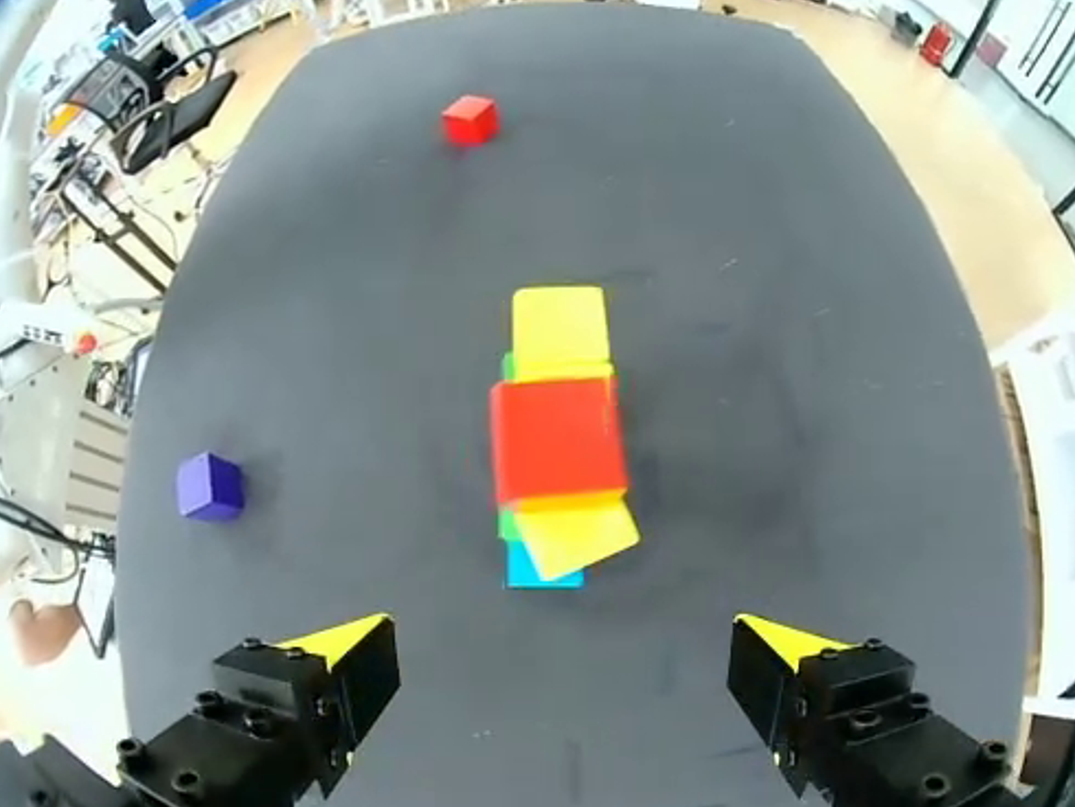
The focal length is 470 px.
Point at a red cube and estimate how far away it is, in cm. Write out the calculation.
Location: (560, 439)
Edges: (492, 445), (616, 431)
Span in the image = sqrt((616 - 492)^2 + (445 - 431)^2) = 125 px
True span ≈ 3.0 cm
Depth = focal length * true span / span in the image = 470 * 3.0 / 125 = 11.3 cm
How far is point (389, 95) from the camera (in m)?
0.313
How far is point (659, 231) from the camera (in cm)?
26.6
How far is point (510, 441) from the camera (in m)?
0.110
